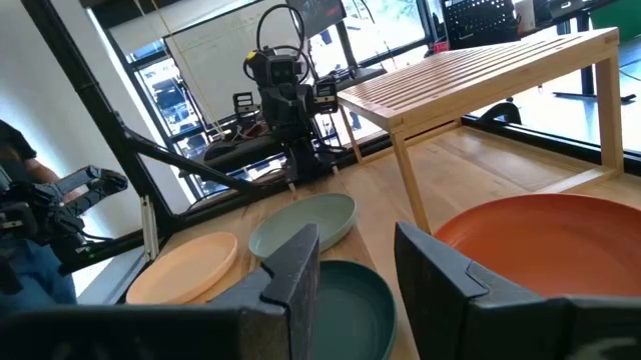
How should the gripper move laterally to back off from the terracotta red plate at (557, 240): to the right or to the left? left
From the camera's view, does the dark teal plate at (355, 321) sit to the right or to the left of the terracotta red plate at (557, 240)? left
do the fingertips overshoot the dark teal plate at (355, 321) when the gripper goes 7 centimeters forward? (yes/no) no
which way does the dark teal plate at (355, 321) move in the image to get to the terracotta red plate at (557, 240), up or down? up
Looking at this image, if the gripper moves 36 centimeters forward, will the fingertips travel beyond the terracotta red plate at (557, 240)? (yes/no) yes
